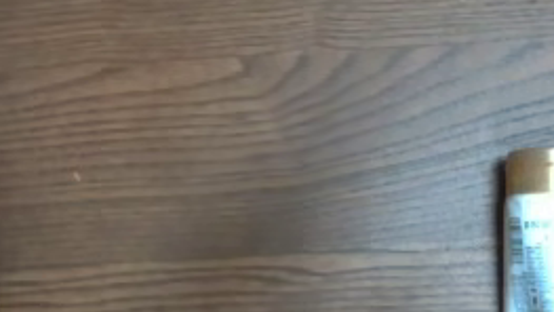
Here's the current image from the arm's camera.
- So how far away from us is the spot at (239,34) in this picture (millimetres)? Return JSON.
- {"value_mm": 439}
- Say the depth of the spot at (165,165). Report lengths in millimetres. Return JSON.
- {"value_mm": 434}
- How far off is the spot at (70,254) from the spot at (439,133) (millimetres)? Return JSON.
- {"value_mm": 236}
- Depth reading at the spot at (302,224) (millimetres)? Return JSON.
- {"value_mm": 415}
